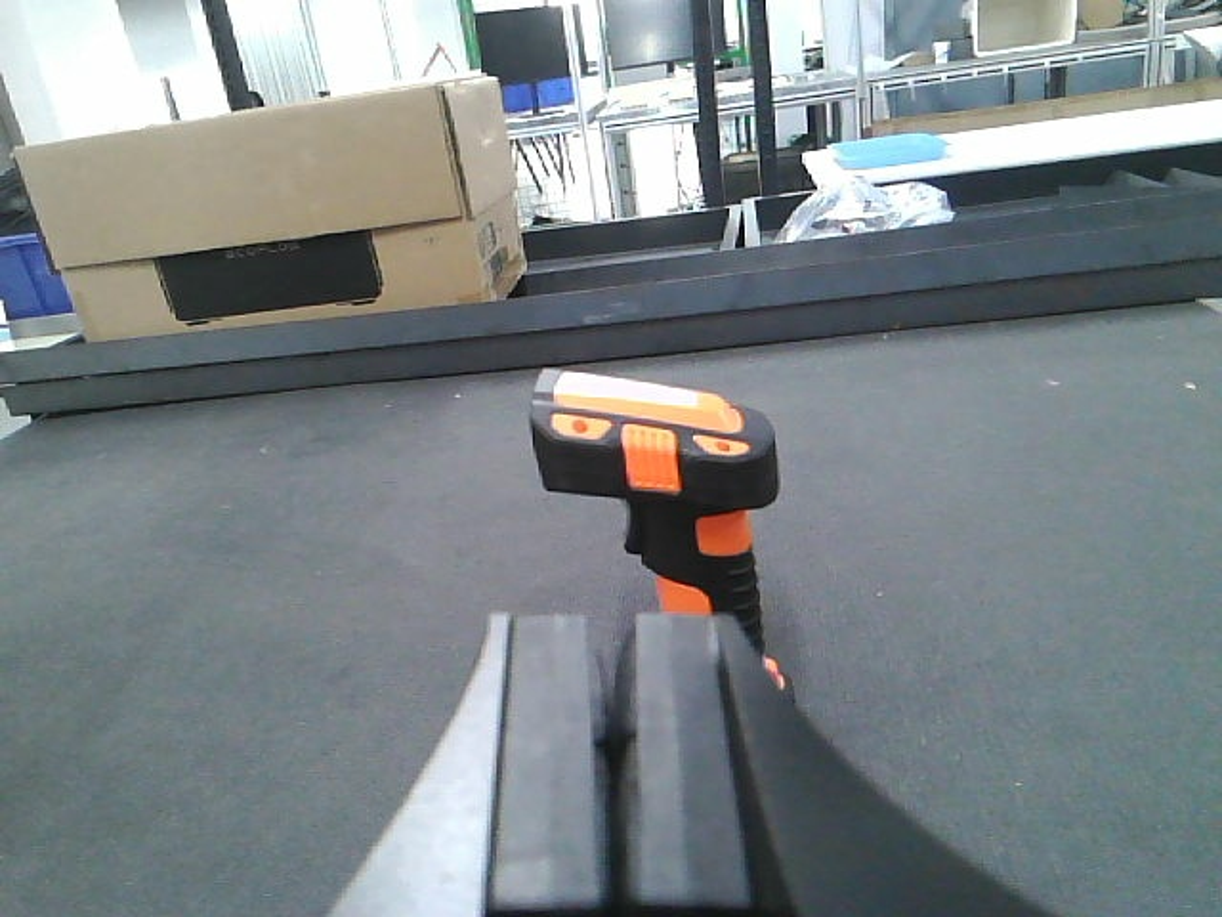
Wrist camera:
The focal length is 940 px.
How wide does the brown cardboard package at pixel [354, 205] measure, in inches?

8.9 in

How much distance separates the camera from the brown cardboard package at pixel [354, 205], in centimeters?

101.2 cm

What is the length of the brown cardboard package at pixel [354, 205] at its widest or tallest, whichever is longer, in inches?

20.8 in

